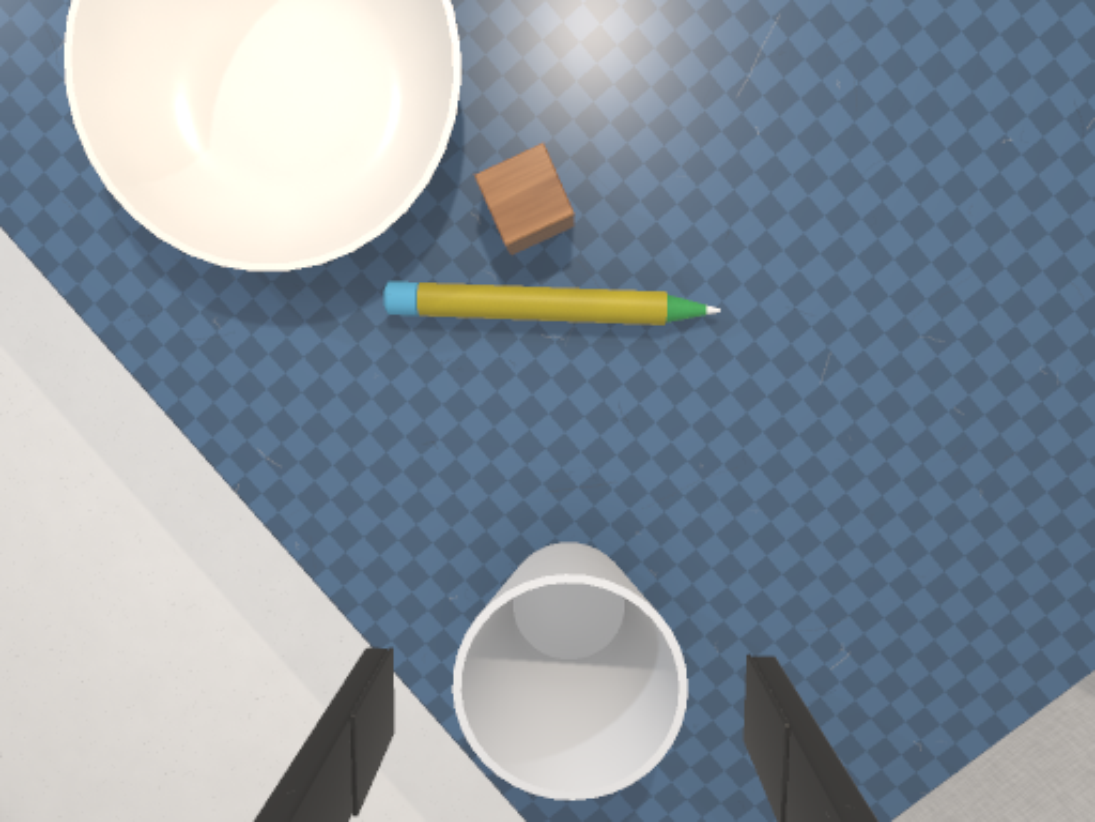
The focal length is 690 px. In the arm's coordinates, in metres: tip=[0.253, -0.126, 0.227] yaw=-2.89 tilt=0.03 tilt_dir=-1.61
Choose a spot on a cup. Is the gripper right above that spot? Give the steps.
Cup: pixel (569, 677)
Going straight down, the gripper lands at: (566, 472)
Gap right in the image ~ 0.002 m
Gap up in the image ~ -0.087 m
Image right, in the arm's axes = (cos(yaw), sin(yaw)) = (cos(-2.89), sin(-2.89)) = (-0.969, -0.249)
Image up, in the arm's axes = (-sin(yaw), cos(yaw)) = (0.249, -0.969)
Move = gap right * image right + gap up * image up = 0.002 * (-0.969, -0.249) + (-0.087) * (0.249, -0.969) = (-0.024, 0.084) m
New position = tip + move = (0.253, -0.126) + (-0.024, 0.084) = (0.229, -0.042) m
Distance to move = sqrt((-0.024)**2 + 0.084**2) = 0.087 m
Lined up (within 0.02 m)? 0.087 >= 0.02, so no
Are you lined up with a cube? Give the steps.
Cube: pixel (527, 200)
Going straight down, the gripper lands at: (566, 472)
Gap right in the image ~ -0.017 m
Gap up in the image ~ 0.114 m
Image right, in the arm's axes = (cos(yaw), sin(yaw)) = (cos(-2.89), sin(-2.89)) = (-0.969, -0.249)
Image up, in the arm's axes = (-sin(yaw), cos(yaw)) = (0.249, -0.969)
Move = gap right * image right + gap up * image up = -0.017 * (-0.969, -0.249) + 0.114 * (0.249, -0.969) = (0.045, -0.106) m
New position = tip + move = (0.253, -0.126) + (0.045, -0.106) = (0.298, -0.232) m
Distance to move = sqrt(0.045**2 + (-0.106)**2) = 0.115 m
Lined up (within 0.02 m)? 0.115 >= 0.02, so no
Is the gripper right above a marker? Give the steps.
Marker: pixel (540, 302)
Going straight down, the gripper lands at: (566, 472)
Gap right in the image ~ -0.012 m
Gap up in the image ~ 0.074 m
Image right, in the arm's axes = (cos(yaw), sin(yaw)) = (cos(-2.89), sin(-2.89)) = (-0.969, -0.249)
Image up, in the arm's axes = (-sin(yaw), cos(yaw)) = (0.249, -0.969)
Move = gap right * image right + gap up * image up = -0.012 * (-0.969, -0.249) + 0.074 * (0.249, -0.969) = (0.030, -0.069) m
New position = tip + move = (0.253, -0.126) + (0.030, -0.069) = (0.283, -0.195) m
Distance to move = sqrt(0.030**2 + (-0.069)**2) = 0.075 m
Lined up (within 0.02 m)? 0.075 >= 0.02, so no
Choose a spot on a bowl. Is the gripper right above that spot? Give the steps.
Bowl: pixel (264, 118)
Going straight down, the gripper lands at: (566, 472)
Gap right in the image ~ -0.132 m
Gap up in the image ~ 0.153 m
Image right, in the arm's axes = (cos(yaw), sin(yaw)) = (cos(-2.89), sin(-2.89)) = (-0.969, -0.249)
Image up, in the arm's axes = (-sin(yaw), cos(yaw)) = (0.249, -0.969)
Move = gap right * image right + gap up * image up = -0.132 * (-0.969, -0.249) + 0.153 * (0.249, -0.969) = (0.166, -0.115) m
New position = tip + move = (0.253, -0.126) + (0.166, -0.115) = (0.419, -0.241) m
Distance to move = sqrt(0.166**2 + (-0.115)**2) = 0.202 m
Lined up (within 0.02 m)? 0.202 >= 0.02, so no
